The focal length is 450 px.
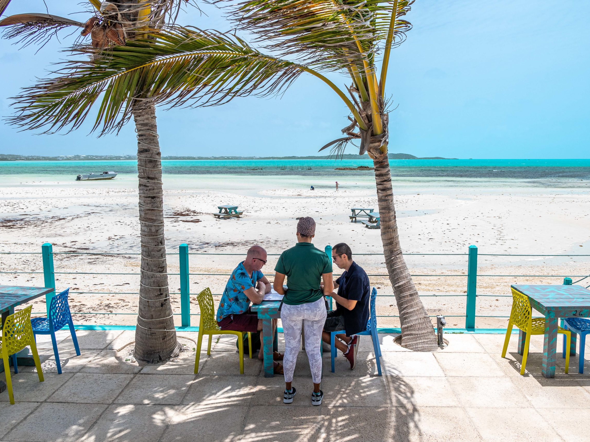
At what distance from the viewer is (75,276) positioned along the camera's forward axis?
380 inches

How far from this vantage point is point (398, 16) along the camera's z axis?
484 centimetres

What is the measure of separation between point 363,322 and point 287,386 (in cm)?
94

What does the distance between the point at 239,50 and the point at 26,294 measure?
320cm

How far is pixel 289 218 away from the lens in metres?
19.9

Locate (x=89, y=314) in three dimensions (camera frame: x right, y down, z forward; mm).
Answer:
(-3066, 1396, 6855)

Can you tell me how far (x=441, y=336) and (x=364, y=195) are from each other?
2797 centimetres

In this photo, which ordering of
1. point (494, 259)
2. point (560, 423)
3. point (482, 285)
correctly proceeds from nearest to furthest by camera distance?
1. point (560, 423)
2. point (482, 285)
3. point (494, 259)

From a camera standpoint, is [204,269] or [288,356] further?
[204,269]

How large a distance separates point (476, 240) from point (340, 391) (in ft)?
37.5

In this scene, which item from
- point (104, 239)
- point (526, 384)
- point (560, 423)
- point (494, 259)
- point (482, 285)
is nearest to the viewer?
point (560, 423)

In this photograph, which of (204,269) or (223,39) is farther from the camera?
(204,269)

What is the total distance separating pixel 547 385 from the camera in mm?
4148

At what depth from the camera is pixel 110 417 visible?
12.2ft

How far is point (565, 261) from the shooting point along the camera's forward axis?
11104mm

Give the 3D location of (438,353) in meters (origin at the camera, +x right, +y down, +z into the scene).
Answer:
(1.58, 1.45, 4.94)

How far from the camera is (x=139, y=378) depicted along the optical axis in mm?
4448

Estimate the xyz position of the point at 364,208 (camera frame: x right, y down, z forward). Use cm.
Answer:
(368, -67, 2408)

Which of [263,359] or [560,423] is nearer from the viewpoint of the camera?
[560,423]

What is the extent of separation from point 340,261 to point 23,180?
5716 cm

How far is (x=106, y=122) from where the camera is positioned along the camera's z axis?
3695 millimetres

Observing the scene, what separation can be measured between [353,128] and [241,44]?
5.80ft

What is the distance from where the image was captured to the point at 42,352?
508cm
